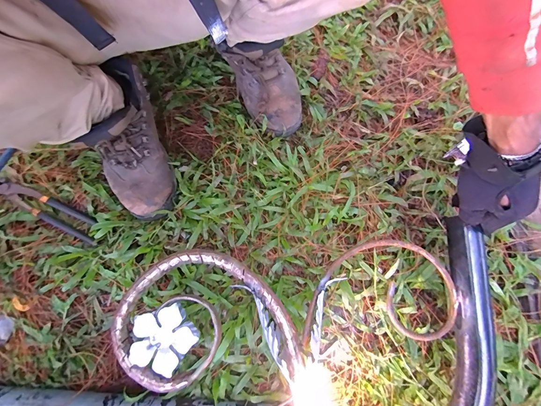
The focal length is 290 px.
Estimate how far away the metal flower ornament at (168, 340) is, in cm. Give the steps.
Edge pixels: (169, 305), (169, 378)
Actual span: about 9.1 cm
Span in pixels = 378 - 305 = 73 px
Depth = focal length * actual span / span in pixels = 290 * 9.1 / 73 = 36.2 cm
